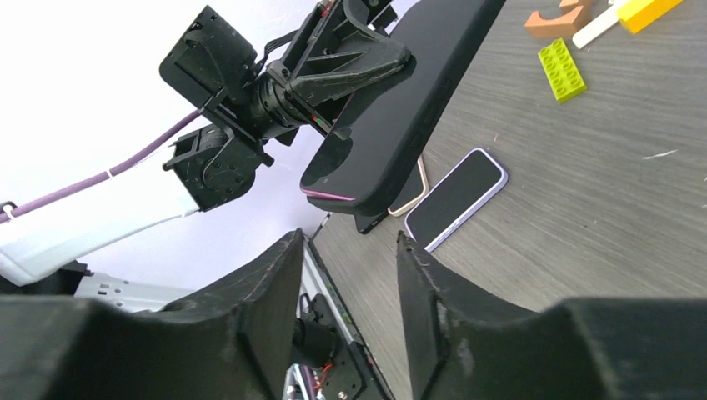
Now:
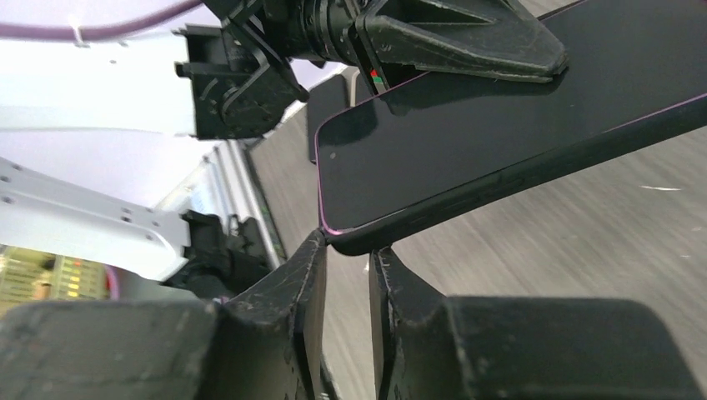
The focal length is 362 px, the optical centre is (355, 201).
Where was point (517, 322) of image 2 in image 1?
on the gripper
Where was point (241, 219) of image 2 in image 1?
[311, 297]
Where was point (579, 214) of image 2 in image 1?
[593, 201]
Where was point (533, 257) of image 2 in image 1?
[563, 252]
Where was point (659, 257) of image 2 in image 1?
[680, 214]
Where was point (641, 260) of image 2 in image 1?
[664, 222]
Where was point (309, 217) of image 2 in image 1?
[366, 279]
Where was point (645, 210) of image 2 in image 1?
[652, 177]
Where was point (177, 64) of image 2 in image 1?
moved
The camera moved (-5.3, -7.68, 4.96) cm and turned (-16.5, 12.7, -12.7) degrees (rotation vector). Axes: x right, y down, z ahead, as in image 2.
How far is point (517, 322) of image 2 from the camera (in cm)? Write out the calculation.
In image 1: it moves with the camera, so can't triangulate
Estimated depth ≈ 3.3 cm
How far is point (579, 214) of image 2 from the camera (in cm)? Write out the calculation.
In image 1: (593, 201)
Lens distortion: small
Without the rotation = (593, 201) rotated by (16.5, -12.7, 12.7) degrees = (501, 141)
Disparity in x = 501 - 579 = -78 px
Pixels from centre = 501 - 355 = 146 px
Depth = (focal length × move right - pixels from centre × move ahead) / disparity = (362 × (-5.3) - 146 × 4.96) / (-78) = (-1918.6 - 724.16) / (-78) = -2642.76 / (-78) = 33.9 cm
